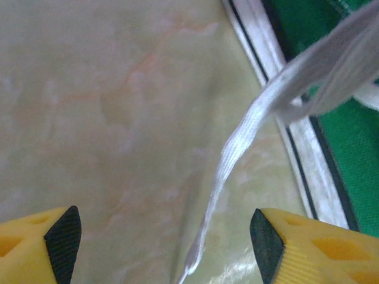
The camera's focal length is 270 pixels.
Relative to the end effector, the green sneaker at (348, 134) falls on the right.
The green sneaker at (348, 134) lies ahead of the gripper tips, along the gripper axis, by 2.1 centimeters.
